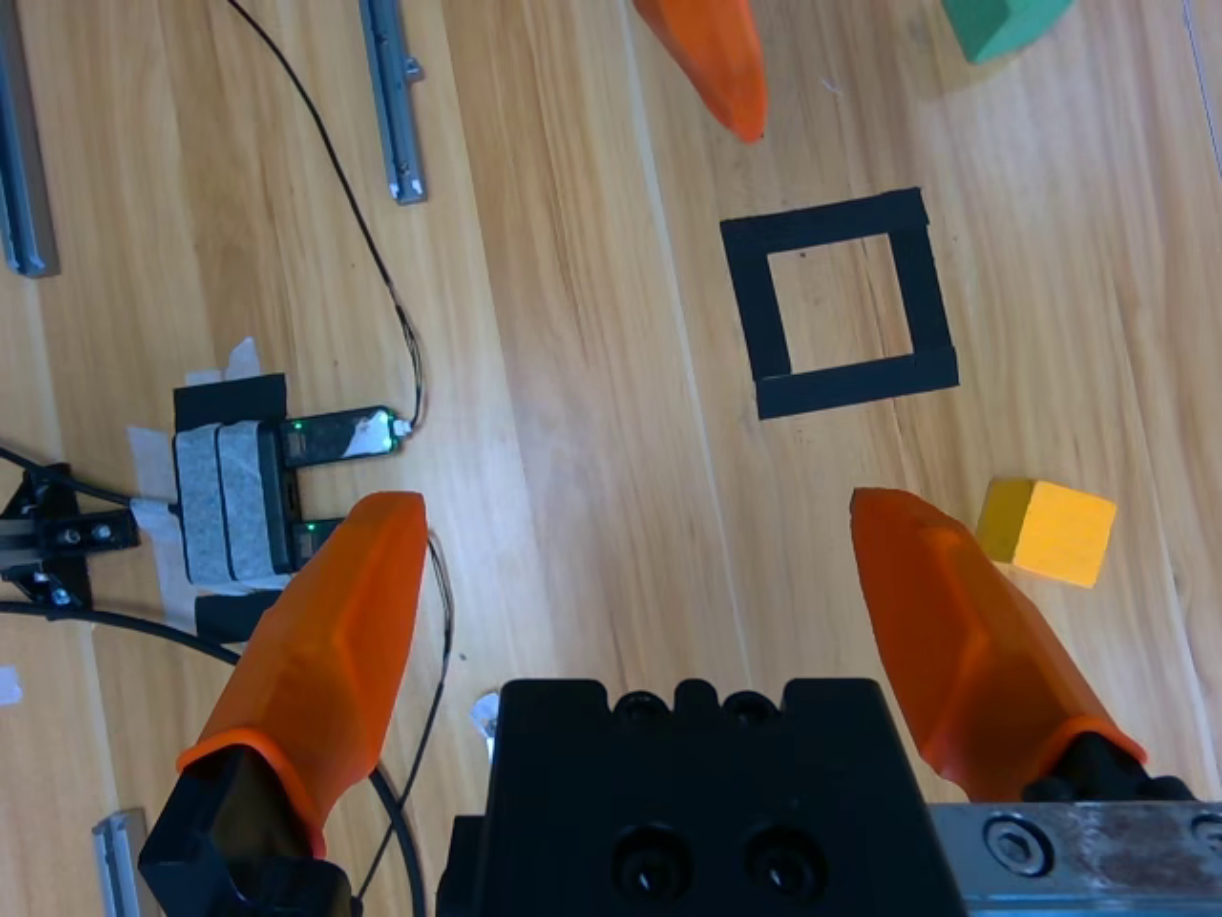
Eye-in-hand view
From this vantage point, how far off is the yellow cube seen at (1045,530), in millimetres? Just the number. 331
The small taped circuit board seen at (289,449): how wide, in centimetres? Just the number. 2.3
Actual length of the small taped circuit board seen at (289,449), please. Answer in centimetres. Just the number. 6.3
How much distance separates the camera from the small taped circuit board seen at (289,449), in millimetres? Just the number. 360
